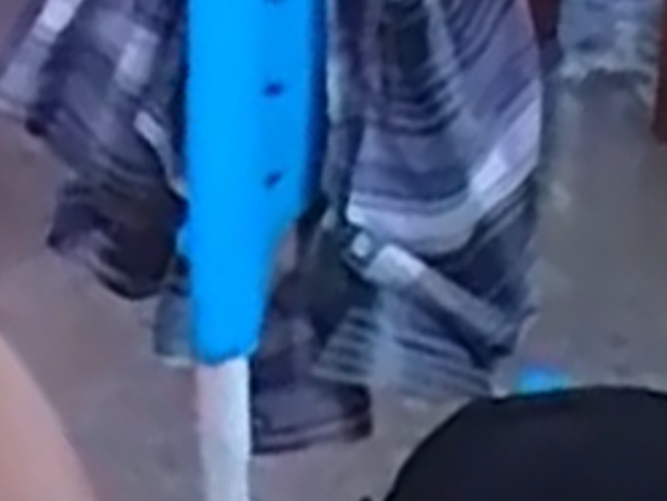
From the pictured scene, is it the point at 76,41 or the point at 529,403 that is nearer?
the point at 76,41

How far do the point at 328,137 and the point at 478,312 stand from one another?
0.457 feet

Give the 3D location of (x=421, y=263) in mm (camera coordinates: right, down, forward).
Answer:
(51, 8, 1173)

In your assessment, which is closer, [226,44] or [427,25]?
[226,44]

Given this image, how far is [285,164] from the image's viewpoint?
112.1 centimetres

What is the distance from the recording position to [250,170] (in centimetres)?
104.8

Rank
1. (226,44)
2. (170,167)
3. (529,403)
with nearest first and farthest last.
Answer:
1. (226,44)
2. (170,167)
3. (529,403)

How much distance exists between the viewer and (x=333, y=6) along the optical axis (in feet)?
3.766

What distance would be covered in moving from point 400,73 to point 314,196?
0.091 meters

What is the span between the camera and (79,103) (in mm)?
1199

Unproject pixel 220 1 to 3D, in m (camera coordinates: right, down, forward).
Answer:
(-0.056, -0.124, 0.996)

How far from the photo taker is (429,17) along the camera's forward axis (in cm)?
114.9

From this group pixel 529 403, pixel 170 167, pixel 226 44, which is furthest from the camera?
pixel 529 403

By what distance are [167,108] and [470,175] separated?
0.596 feet

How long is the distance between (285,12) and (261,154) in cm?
9.6

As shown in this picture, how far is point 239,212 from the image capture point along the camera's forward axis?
3.382ft

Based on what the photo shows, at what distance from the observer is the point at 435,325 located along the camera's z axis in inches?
46.60

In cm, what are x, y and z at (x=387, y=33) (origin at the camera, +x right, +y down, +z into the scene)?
(3.1, -12.5, 115.9)

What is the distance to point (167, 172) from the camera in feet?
3.798

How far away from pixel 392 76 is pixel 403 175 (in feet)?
0.189

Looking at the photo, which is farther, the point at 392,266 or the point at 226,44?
the point at 392,266

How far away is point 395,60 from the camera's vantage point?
1157 millimetres

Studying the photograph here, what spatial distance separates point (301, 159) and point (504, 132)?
12.8 centimetres
